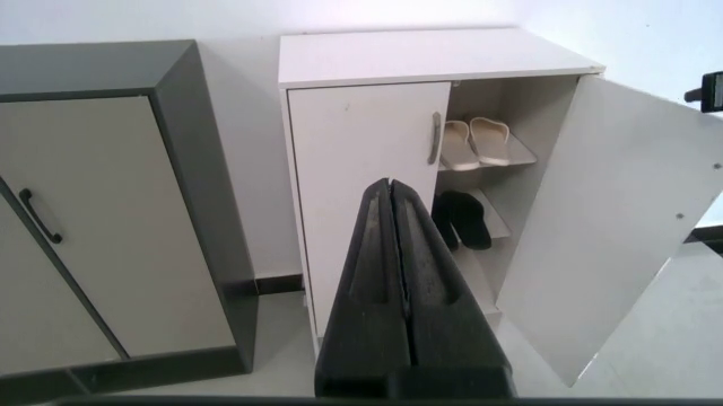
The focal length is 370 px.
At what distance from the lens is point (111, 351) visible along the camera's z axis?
82.7cm

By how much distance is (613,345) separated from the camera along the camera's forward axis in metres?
1.04

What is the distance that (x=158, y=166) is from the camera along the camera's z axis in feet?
1.83

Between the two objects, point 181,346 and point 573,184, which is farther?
point 181,346

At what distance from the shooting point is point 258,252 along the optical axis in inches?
41.76

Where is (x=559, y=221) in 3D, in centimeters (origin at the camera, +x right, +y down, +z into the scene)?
(38.8, 2.9, 73.1)

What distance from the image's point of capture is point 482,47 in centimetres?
65.8

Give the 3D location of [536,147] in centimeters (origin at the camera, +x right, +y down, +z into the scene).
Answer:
(34.9, -11.8, 74.5)

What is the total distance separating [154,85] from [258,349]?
75.8 cm

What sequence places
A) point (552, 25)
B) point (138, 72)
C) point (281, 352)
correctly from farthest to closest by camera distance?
point (281, 352) > point (552, 25) > point (138, 72)

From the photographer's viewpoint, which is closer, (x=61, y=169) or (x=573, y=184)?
(x=61, y=169)

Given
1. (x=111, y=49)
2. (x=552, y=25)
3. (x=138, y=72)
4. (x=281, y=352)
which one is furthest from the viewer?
(x=281, y=352)

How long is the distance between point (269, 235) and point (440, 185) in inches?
18.87

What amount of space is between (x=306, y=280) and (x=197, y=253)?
21.2 cm

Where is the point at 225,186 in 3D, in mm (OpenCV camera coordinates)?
(-302, -45, 847)

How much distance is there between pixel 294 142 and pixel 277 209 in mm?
440

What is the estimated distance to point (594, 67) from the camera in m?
0.57

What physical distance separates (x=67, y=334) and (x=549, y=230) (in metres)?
1.01

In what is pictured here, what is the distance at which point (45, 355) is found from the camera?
2.653ft

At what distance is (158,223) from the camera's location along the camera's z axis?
2.055 feet

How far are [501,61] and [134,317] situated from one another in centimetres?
83.8

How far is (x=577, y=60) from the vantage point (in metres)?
0.60
